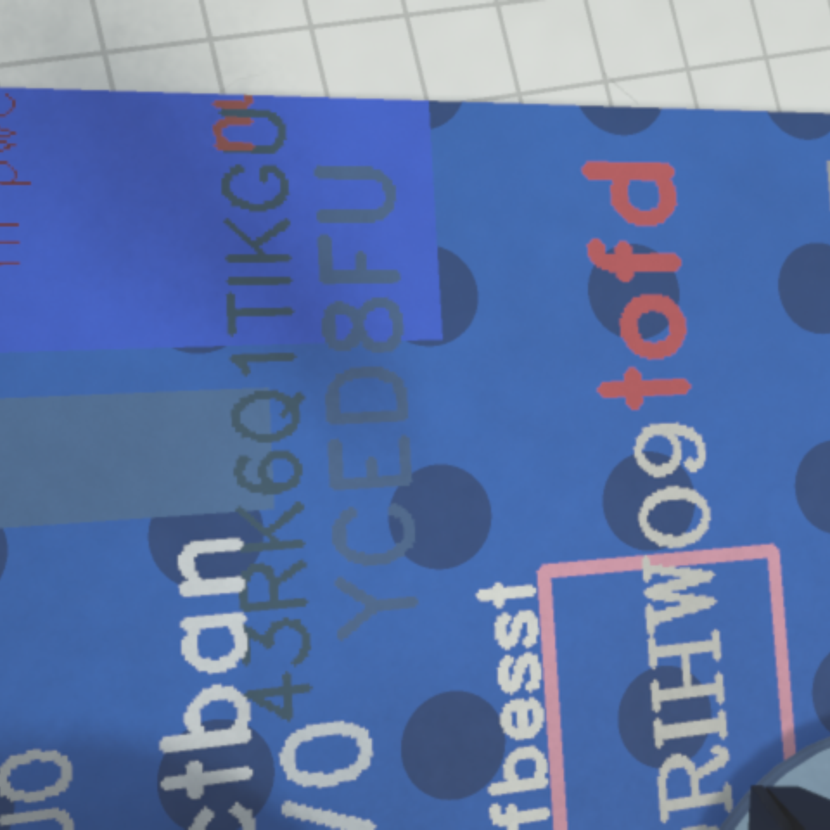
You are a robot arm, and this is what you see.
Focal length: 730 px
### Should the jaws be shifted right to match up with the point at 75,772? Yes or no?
no

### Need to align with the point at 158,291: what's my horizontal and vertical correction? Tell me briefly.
The offset is 4.6 cm left and 7.8 cm up.

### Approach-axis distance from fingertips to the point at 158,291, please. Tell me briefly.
Still 5.0 cm.

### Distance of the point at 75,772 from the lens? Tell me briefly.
Looks like 13.9 cm.

